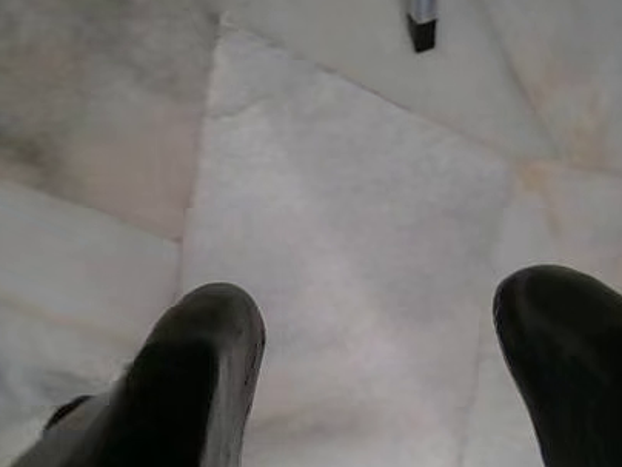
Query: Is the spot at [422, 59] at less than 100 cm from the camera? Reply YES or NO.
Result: YES.
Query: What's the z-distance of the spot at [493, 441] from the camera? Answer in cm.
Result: Estimated at 65.2 cm.
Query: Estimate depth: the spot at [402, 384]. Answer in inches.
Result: About 25.4 in.
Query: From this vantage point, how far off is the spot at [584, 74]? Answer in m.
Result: The spot at [584, 74] sits about 0.665 m away.
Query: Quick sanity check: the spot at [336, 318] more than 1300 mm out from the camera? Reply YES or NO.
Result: NO.
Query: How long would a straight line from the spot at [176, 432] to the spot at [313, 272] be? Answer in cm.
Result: It comes to 58.0 cm.
